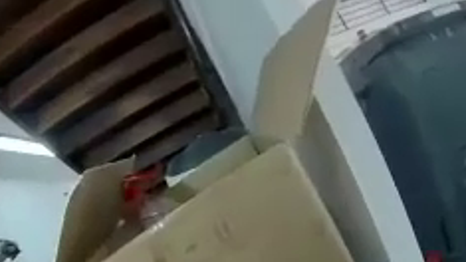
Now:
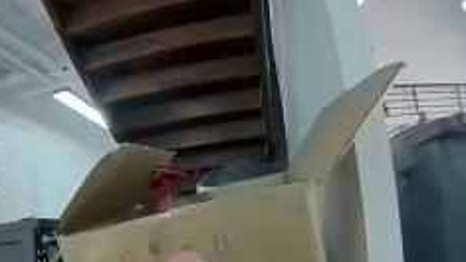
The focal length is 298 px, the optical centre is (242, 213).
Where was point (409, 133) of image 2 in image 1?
[355, 55]
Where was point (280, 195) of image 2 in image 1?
[262, 165]
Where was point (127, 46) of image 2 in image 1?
[43, 69]
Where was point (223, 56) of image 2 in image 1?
[141, 42]
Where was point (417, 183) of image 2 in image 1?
[378, 100]
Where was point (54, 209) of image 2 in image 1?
[44, 260]
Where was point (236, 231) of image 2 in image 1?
[233, 214]
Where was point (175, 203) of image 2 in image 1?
[158, 208]
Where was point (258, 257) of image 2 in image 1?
[263, 230]
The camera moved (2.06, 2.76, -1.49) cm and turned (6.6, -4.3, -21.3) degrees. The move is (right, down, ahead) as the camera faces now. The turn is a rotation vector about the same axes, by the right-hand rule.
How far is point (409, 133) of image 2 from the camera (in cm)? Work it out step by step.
Match in image 1: (355, 55)
Lens distortion: too large to triangulate
Depth ≈ 85.4 cm
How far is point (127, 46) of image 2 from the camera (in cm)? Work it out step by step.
Match in image 1: (43, 69)
Lens distortion: too large to triangulate
Depth ≈ 170.5 cm
